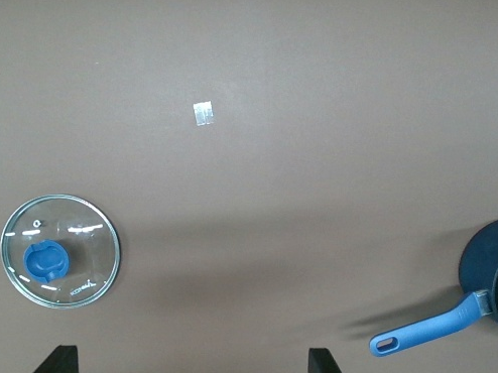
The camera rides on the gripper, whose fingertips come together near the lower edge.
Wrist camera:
Which direction, left or right, aligns the end effector with the blue knob? Return JSON. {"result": "left"}
How far is it, along the gripper's heading, from the fingertips to the blue knob (cm)? Return JSON. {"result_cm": 35}
